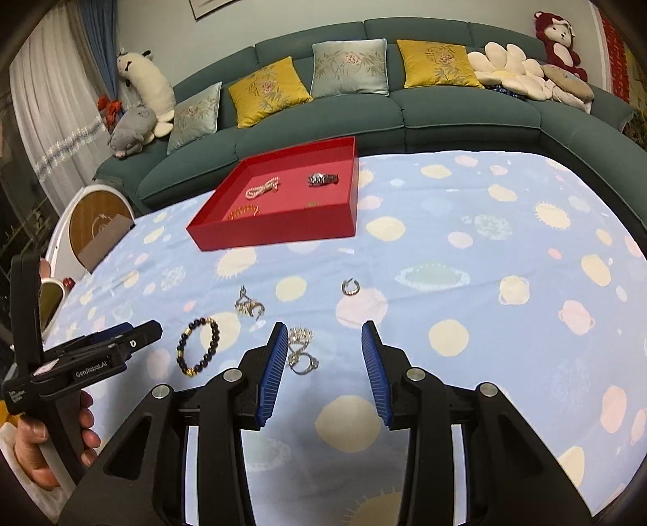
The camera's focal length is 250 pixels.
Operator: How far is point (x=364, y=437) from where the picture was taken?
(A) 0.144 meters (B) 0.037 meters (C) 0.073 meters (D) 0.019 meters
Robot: A
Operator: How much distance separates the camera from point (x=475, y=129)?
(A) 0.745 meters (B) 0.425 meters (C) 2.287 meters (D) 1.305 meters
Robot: A
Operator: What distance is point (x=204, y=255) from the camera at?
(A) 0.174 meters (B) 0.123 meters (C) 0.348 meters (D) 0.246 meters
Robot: C
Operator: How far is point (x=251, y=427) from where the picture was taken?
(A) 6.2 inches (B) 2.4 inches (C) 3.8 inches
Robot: B
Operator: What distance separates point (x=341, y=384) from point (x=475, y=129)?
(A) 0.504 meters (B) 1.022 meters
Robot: B
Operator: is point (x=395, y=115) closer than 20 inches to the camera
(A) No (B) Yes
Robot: A
